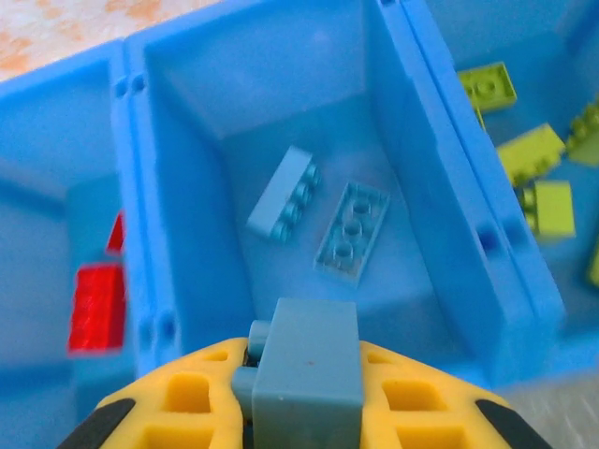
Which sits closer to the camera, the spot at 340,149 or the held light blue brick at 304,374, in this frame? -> Of the spot at 340,149 and the held light blue brick at 304,374, the camera is closer to the held light blue brick at 304,374.
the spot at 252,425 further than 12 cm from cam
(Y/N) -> N
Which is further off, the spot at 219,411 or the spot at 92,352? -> Comparing the spot at 219,411 with the spot at 92,352, the object at greater depth is the spot at 92,352.
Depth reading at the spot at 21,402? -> Looking through the camera, the spot at 21,402 is about 23.6 cm away.
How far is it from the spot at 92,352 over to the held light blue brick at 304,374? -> The 3D distance between the spot at 92,352 and the held light blue brick at 304,374 comes to 26.2 cm.
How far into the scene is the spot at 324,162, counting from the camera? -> The spot at 324,162 appears at a camera distance of 28.8 cm.
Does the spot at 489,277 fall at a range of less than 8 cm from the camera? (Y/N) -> N
